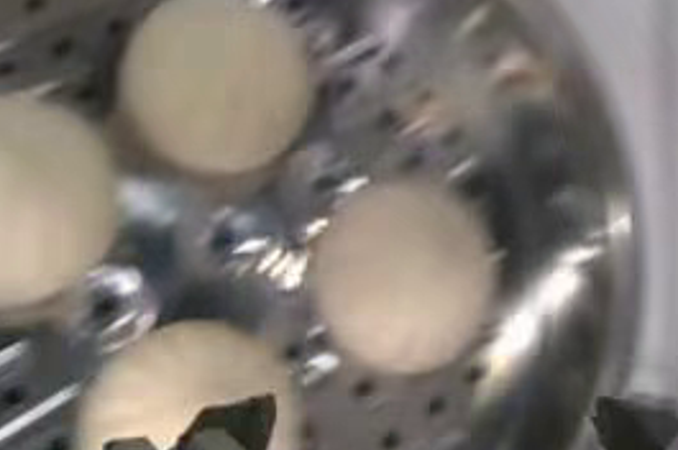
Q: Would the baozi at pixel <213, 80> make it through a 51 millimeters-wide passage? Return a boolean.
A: false
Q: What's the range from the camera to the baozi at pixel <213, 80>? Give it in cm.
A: The distance from the camera to the baozi at pixel <213, 80> is 31.4 centimeters.
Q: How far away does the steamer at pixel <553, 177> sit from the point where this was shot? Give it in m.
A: Looking through the camera, the steamer at pixel <553, 177> is about 0.356 meters away.
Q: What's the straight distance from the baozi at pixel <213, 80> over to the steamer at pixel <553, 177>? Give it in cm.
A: From the baozi at pixel <213, 80> to the steamer at pixel <553, 177> it is 14.6 centimeters.
